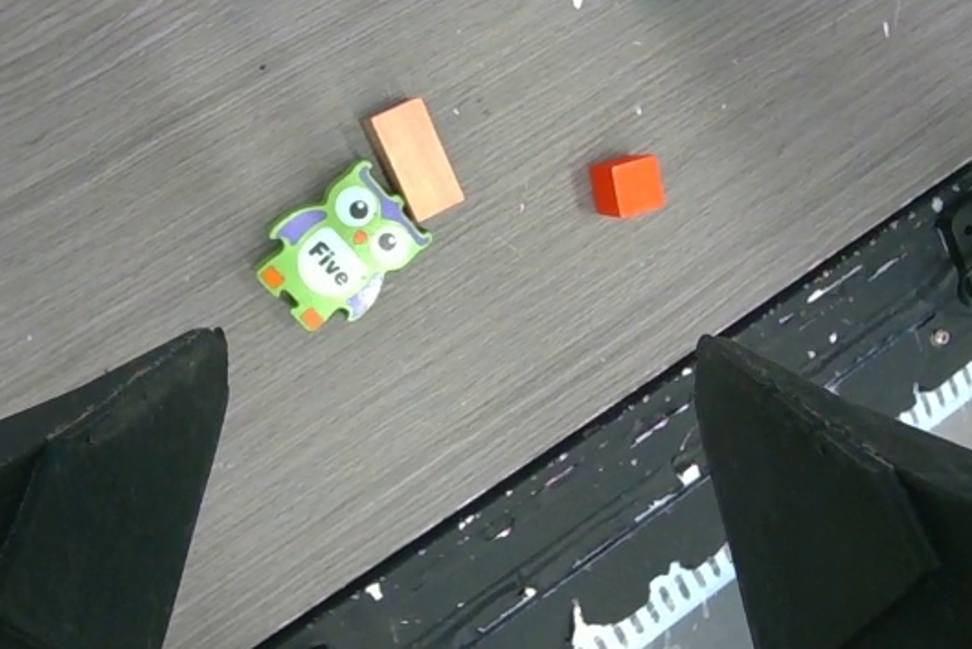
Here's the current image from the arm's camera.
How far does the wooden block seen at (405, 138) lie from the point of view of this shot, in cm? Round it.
roughly 34 cm

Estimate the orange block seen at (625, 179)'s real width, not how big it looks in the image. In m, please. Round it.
roughly 0.03 m

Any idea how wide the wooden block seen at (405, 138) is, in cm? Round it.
roughly 3 cm

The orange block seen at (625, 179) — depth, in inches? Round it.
roughly 15 in

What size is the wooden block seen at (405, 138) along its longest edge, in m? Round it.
roughly 0.05 m

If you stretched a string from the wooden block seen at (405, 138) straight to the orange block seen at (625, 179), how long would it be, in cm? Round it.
roughly 11 cm

